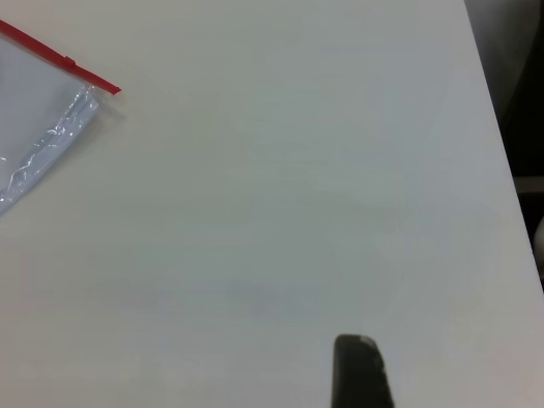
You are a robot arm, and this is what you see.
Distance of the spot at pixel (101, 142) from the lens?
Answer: Roughly 552 mm.
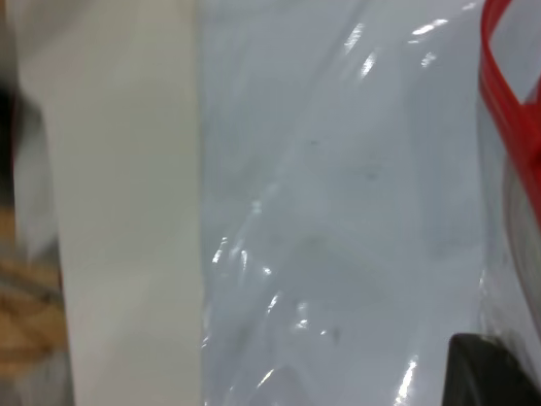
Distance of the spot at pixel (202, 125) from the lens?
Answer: Roughly 323 mm.
